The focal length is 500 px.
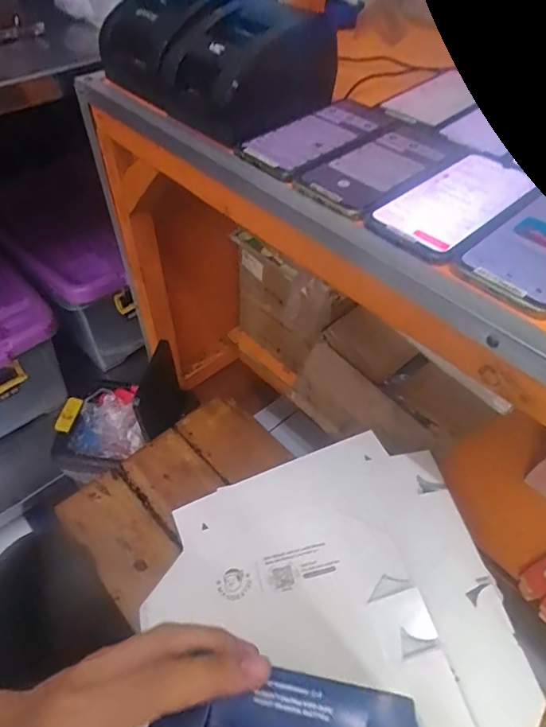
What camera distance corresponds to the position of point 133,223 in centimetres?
74.9

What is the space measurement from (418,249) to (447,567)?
36.7 cm

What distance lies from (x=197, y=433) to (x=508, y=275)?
0.492m

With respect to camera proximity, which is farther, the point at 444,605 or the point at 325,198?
the point at 444,605

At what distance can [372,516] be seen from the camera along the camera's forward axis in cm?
58.4

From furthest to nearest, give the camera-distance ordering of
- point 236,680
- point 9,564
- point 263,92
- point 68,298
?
point 68,298 → point 9,564 → point 263,92 → point 236,680

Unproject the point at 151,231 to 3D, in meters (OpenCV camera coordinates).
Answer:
(-0.184, -0.201, 0.753)

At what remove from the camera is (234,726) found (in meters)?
0.230

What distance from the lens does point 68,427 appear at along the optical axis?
92.9cm

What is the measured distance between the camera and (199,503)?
2.003 feet

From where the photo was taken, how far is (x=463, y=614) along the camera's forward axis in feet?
1.731

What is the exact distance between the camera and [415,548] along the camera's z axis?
0.564 metres

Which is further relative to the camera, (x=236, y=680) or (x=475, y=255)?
(x=475, y=255)

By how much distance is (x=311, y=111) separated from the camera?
52.6 cm

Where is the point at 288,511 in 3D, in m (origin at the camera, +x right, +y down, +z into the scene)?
(0.018, 0.175, 0.587)

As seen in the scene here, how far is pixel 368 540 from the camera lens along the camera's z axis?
564 mm

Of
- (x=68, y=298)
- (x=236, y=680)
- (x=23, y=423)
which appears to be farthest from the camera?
(x=23, y=423)

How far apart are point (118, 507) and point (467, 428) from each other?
0.583m

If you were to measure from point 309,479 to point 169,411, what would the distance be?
43.8 cm

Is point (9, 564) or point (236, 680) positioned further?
point (9, 564)

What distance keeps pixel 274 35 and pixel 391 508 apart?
512 millimetres

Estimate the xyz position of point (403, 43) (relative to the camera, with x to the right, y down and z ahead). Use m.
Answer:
(0.187, -0.458, 0.710)

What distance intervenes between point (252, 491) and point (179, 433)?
0.545 feet
